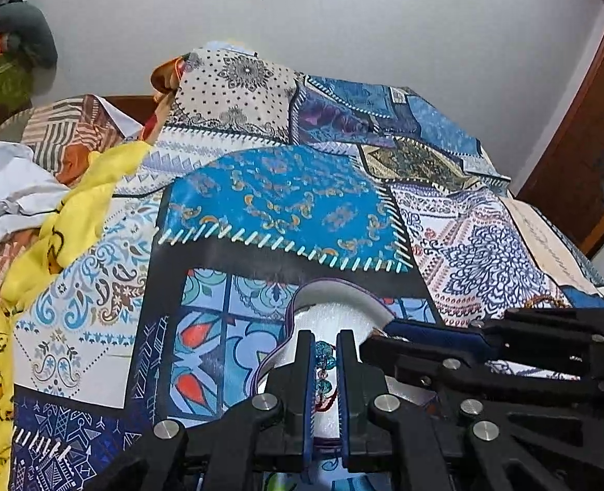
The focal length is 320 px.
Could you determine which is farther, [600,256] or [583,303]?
[600,256]

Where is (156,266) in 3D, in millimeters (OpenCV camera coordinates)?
(-106, 14, 214)

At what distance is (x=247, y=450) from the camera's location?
0.195 ft

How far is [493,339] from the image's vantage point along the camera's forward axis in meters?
0.124

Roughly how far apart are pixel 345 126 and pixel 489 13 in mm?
1361

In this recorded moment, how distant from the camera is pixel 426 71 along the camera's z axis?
136.2 centimetres

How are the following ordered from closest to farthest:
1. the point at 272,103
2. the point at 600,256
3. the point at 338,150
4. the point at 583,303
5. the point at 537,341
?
the point at 537,341 → the point at 583,303 → the point at 338,150 → the point at 272,103 → the point at 600,256

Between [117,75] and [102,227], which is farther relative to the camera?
[117,75]

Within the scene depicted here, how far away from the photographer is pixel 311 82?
0.653 m

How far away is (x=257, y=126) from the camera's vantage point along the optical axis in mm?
506

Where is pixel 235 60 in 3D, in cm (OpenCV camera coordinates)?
(-13.1, -34.7, 52.2)

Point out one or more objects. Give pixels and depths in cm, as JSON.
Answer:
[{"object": "pillow", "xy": [233, 87], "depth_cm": 50.7}]

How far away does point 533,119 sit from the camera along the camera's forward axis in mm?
1594

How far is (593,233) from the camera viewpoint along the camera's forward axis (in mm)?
918

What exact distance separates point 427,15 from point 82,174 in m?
1.525

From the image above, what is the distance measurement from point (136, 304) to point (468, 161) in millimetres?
702

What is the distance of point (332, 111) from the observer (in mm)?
630

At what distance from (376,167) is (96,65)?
1402 millimetres
